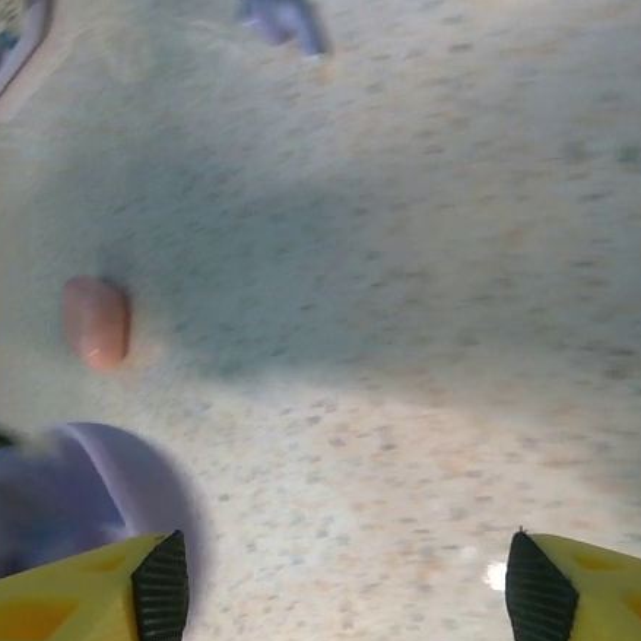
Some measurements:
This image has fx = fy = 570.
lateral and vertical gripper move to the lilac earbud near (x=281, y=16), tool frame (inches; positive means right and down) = -0.7, -3.4
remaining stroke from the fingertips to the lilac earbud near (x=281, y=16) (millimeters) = 124
